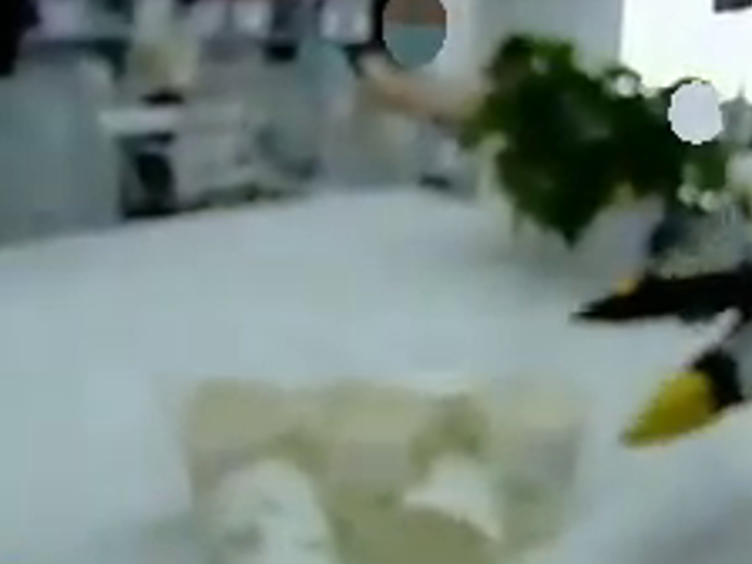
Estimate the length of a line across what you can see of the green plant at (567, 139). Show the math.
True size ≈ 29.1 cm
Edges: (484, 98), (688, 200)
Size in pixels = √((688 − 484)² + (200 − 98)²) = 228 px
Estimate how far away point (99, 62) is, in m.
4.442
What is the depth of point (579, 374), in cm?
63.9
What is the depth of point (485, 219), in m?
1.242
